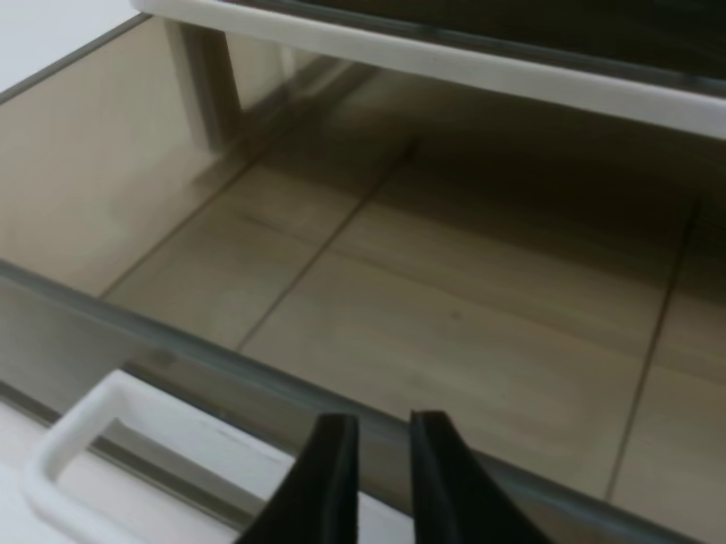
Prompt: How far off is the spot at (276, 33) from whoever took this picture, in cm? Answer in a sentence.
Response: The spot at (276, 33) has a depth from the camera of 26.0 centimeters.

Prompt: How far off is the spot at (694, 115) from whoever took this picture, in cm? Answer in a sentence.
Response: The spot at (694, 115) has a depth from the camera of 19.5 centimeters.

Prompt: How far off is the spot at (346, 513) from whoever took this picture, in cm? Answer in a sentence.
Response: The spot at (346, 513) has a depth from the camera of 9.0 centimeters.

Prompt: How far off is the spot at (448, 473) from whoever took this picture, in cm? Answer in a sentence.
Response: The spot at (448, 473) has a depth from the camera of 9.3 centimeters.

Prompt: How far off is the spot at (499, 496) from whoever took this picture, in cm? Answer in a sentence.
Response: The spot at (499, 496) has a depth from the camera of 8.6 centimeters.

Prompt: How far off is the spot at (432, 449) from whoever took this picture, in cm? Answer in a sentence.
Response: The spot at (432, 449) has a depth from the camera of 10.0 centimeters.

